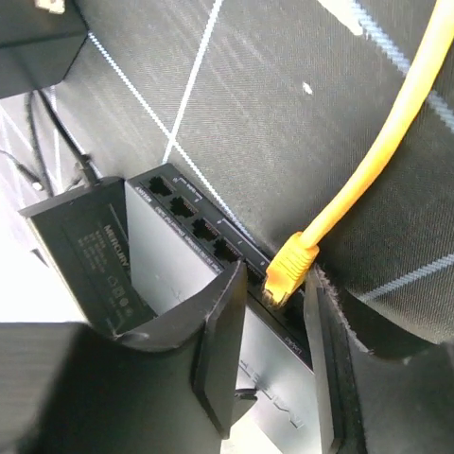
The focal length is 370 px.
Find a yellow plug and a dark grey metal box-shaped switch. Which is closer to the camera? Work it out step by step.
Yellow plug: at (288, 269), depth ≈ 13.9 cm
Dark grey metal box-shaped switch: at (29, 44), depth ≈ 16.6 cm
Compare the depths: 13.9 < 16.6
Answer: yellow plug
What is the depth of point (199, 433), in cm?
7.7
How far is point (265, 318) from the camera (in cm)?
14.9
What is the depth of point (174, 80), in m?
0.155
